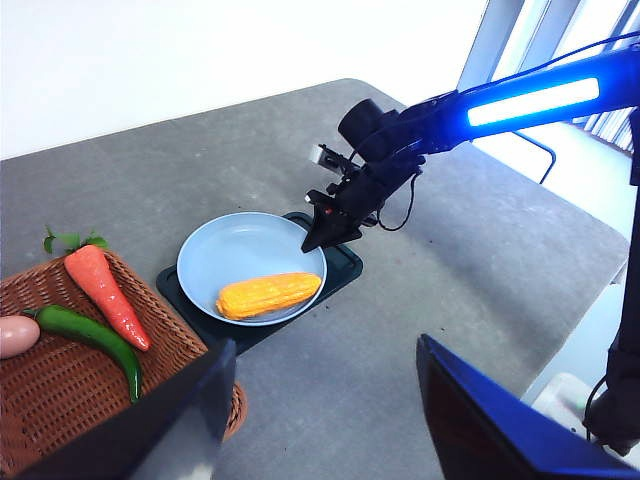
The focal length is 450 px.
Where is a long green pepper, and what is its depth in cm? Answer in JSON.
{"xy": [95, 341], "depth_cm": 48.9}
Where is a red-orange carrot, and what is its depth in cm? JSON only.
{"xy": [105, 294], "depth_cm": 50.6}
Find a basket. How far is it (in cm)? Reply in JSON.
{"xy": [60, 391], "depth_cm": 46.6}
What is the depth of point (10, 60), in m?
0.650
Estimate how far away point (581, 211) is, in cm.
94.4
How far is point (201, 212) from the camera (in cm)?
72.7
